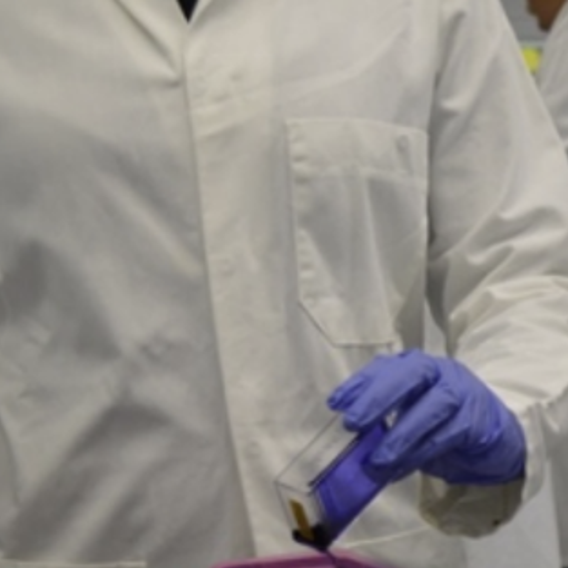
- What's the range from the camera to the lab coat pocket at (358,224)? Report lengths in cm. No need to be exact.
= 242
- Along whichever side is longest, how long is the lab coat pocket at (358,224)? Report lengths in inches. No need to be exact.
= 7
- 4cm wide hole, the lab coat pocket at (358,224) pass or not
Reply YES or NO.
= NO.
